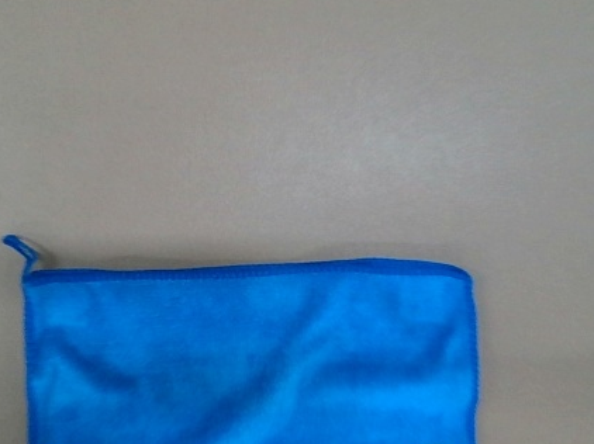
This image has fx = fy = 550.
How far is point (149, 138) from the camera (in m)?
0.341
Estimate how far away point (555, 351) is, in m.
0.356
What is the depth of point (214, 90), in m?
0.338
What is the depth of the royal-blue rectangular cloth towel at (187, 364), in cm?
35.5
